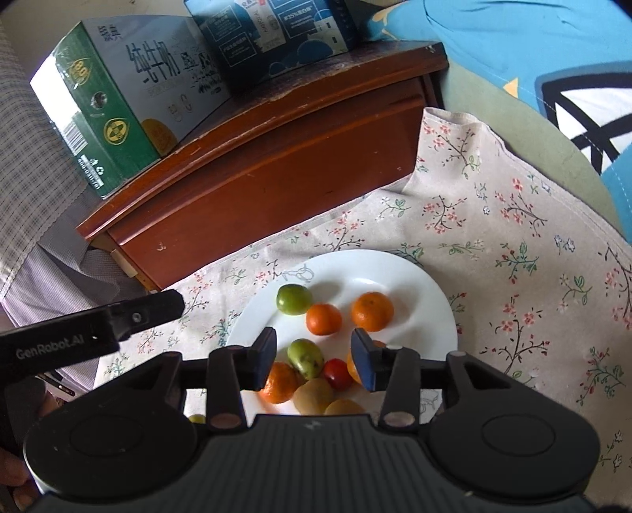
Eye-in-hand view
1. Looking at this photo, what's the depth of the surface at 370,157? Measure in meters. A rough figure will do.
The camera sees the surface at 370,157 at a depth of 0.31 meters.
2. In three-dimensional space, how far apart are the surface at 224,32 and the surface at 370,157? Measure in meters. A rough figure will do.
The distance from the surface at 224,32 to the surface at 370,157 is 0.37 meters.
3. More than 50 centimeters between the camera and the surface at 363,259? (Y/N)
N.
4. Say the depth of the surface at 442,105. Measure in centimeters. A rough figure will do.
The depth of the surface at 442,105 is 28 centimeters.
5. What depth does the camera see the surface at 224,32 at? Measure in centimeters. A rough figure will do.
In this image, the depth of the surface at 224,32 is roughly 38 centimeters.
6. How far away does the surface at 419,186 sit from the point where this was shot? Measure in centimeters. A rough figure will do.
Along the camera's viewing axis, the surface at 419,186 is 32 centimeters out.
